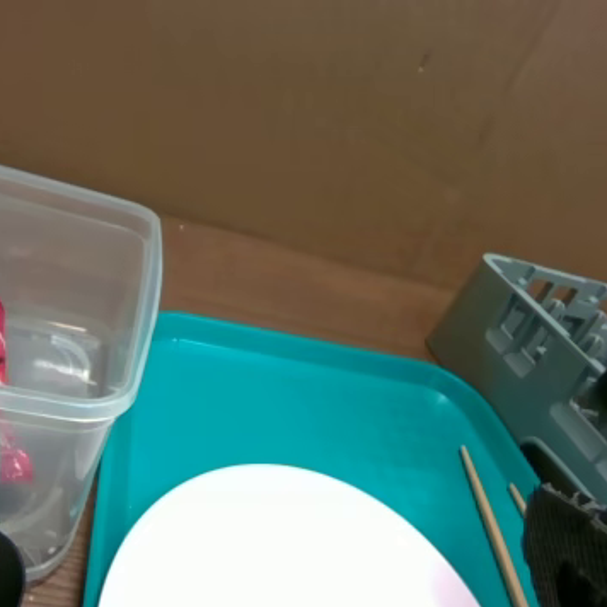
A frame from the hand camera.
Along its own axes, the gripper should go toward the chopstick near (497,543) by 14.5 cm right and 20.7 cm down.
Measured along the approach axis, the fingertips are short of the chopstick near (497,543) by 17.1 cm.
